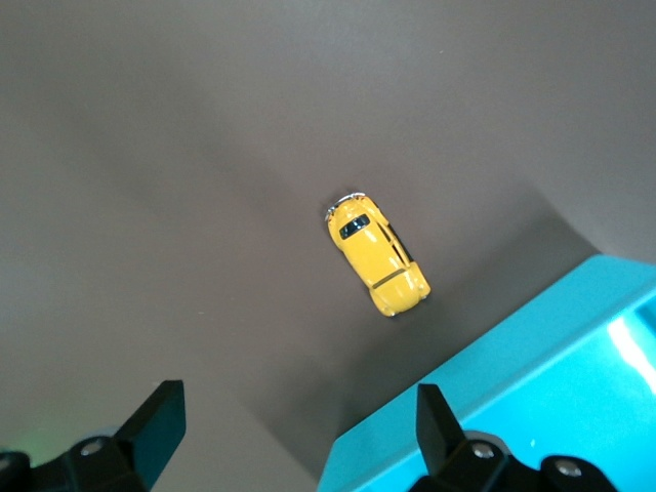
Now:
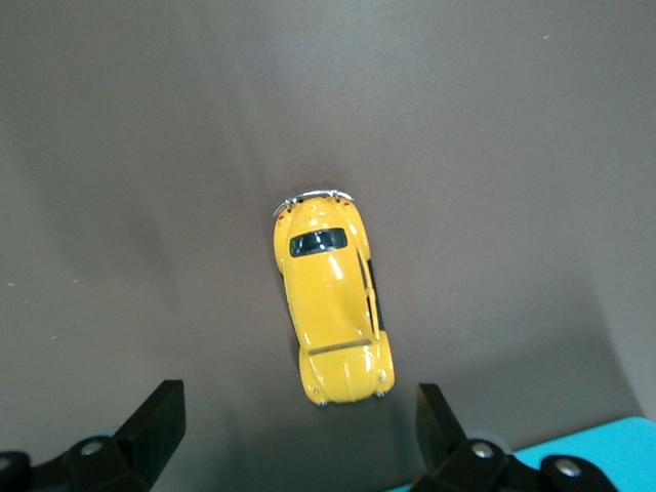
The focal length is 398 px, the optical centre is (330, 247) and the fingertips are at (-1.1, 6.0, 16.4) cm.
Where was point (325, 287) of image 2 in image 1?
[367, 248]
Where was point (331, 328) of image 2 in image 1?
[380, 270]
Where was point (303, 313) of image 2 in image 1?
[362, 268]
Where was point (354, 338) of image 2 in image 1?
[393, 270]
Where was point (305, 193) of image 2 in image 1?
[338, 201]
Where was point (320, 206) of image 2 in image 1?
[348, 205]
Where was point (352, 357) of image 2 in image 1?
[398, 282]
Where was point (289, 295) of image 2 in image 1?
[350, 261]
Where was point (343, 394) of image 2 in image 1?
[403, 305]
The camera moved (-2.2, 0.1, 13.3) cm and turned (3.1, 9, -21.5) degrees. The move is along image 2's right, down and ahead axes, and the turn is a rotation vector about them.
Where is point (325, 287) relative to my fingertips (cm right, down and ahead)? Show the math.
In image 1: (367, 248)
Lens distortion: small
With the camera's turn undone = (367, 248) rotated by (-3.1, -9, 21.5) degrees = (299, 271)
Parallax in x = 299 - 325 = -26 px
Pixels from centre = 299 - 330 = -31 px
Depth = (focal length · move right - pixels from centre · move ahead) / parallax = (398 · (-2.2) - (-31) · 13.3) / (-26) = (-875.6 - (-412.3)) / (-26) = -463.3 / (-26) = 17.8 cm
Right of the camera = (x - centre x) · depth / focal length = (325 - 330) · 17.8 / 398 = -0.2 cm
Down from the camera = (y - centre y) · depth / focal length = (287 - 247) · 17.8 / 398 = 1.8 cm
Offset = (right, down, depth) - fingertips = (-0.2, 1.8, 17.8) - (-1.1, 6.0, 16.4) = (0.9, -4.2, 1.4) cm
Is that point where the fingertips would close? no
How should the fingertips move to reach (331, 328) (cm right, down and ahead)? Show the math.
In image 1: (380, 270)
Lens distortion: small
With the camera's turn undone = (380, 270) rotated by (-3.1, -9, 21.5) degrees = (303, 296)
Parallax in y = 296 - 328 = -32 px
Pixels from centre = 296 - 247 = 49 px
Depth = (focal length · move down - pixels from centre · move ahead) / parallax = (398 · 0.1 - 49 · 13.3) / (-32) = (39.8 - 651.7) / (-32) = -611.9 / (-32) = 19.1 cm
Right of the camera = (x - centre x) · depth / focal length = (331 - 330) · 19.1 / 398 = 0.0 cm
Down from the camera = (y - centre y) · depth / focal length = (328 - 247) · 19.1 / 398 = 3.9 cm
Offset = (right, down, depth) - fingertips = (0.0, 3.9, 19.1) - (-1.1, 6.0, 16.4) = (1.1, -2.1, 2.7) cm
Is that point where the fingertips would close? no
